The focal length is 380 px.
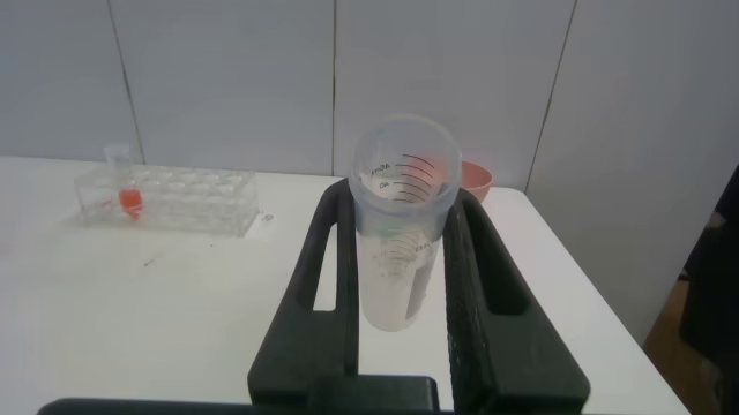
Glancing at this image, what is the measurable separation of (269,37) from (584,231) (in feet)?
2.471

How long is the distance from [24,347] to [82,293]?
8.2 centimetres

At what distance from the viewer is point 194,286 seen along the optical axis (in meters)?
0.451

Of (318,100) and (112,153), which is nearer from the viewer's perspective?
(112,153)

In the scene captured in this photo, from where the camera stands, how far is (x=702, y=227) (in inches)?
31.35

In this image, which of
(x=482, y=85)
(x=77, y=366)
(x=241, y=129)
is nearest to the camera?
(x=77, y=366)

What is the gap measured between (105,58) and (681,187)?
1.156 m

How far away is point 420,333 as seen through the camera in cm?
40.0

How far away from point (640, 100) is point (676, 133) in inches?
4.09

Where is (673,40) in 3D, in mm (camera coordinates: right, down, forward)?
(523, -291, 631)

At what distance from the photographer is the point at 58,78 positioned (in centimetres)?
71.8

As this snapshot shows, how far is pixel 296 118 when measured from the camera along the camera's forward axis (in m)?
0.730

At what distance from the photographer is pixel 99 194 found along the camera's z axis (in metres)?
0.612

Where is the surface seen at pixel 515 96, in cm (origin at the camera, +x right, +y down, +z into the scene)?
(27.4, -21.3, 68.8)

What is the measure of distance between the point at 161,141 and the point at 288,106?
0.282 meters

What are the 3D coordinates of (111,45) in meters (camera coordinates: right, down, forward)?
(-0.471, -0.307, 0.684)

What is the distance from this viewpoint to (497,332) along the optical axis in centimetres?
7.5

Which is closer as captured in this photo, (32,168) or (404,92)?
(404,92)

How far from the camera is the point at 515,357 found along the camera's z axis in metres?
0.070

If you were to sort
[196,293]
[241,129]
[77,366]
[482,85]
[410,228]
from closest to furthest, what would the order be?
[410,228]
[77,366]
[196,293]
[482,85]
[241,129]

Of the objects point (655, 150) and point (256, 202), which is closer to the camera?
point (256, 202)

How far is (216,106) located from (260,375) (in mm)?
751

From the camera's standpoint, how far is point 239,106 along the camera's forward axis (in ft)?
2.377
